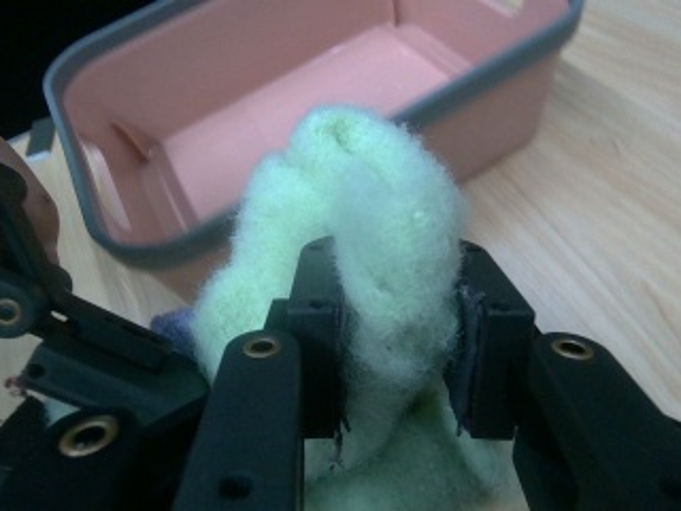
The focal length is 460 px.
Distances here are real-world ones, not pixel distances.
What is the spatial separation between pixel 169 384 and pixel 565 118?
0.30 meters

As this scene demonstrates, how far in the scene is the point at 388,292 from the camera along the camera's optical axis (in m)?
0.08

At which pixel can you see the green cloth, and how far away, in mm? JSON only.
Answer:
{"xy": [373, 201], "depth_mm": 80}

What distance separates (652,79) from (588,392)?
0.33 meters

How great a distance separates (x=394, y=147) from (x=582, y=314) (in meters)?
0.19

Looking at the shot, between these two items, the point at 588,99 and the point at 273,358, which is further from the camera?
the point at 588,99

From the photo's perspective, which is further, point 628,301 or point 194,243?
point 628,301

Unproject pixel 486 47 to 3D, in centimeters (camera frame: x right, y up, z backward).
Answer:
(9.9, 14.1, -31.2)

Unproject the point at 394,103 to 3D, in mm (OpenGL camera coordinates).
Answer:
(39, 109, -331)

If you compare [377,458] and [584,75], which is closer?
[377,458]

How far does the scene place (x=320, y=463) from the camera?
8.8 cm

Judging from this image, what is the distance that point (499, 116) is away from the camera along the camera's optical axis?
0.25 meters

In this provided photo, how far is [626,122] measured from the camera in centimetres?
28.6

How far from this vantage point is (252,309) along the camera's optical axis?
9.3cm

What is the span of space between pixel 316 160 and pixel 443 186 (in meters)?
0.02

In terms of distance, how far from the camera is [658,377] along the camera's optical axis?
207 mm

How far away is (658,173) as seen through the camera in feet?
0.86

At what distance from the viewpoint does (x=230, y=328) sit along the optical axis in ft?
0.31
